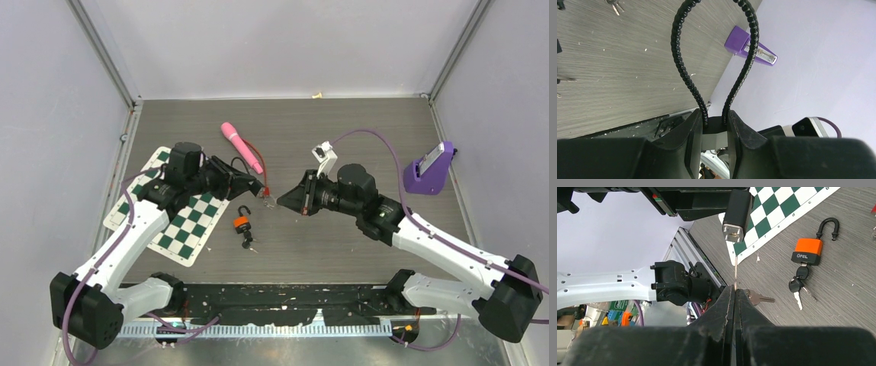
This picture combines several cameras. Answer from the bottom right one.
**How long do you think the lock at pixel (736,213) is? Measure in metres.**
0.041 metres

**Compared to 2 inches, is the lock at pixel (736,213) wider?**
no

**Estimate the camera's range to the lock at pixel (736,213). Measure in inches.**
6.3 inches

